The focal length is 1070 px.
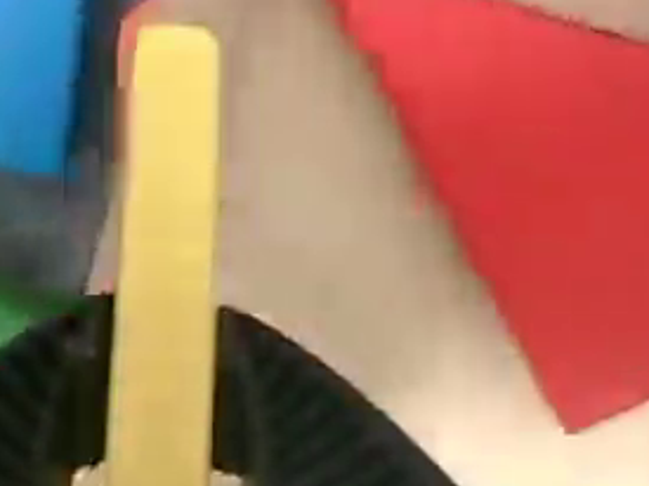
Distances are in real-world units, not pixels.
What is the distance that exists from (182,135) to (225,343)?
2.5 centimetres

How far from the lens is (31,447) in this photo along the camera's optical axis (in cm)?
10.2

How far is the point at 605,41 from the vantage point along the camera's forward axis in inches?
5.46

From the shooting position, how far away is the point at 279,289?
162 mm

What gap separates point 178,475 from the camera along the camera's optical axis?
0.11m

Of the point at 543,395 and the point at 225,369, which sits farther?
the point at 543,395

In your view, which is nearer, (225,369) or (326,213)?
(225,369)

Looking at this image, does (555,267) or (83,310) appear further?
(555,267)

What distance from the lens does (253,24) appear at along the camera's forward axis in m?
0.15

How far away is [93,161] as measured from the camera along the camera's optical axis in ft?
0.54

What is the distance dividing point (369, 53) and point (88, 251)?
5.7 centimetres

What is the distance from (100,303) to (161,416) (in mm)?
24

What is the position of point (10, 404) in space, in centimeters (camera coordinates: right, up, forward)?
(-3.2, -1.6, 10.7)

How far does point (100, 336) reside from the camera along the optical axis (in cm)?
12.0

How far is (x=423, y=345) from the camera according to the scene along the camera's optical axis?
0.537 ft

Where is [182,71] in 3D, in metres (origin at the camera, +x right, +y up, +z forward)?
(-0.015, 0.018, 0.111)

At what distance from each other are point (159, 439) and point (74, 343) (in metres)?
0.02

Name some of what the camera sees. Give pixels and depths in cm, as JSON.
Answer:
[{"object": "red triangle", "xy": [636, 185], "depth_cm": 14.4}]
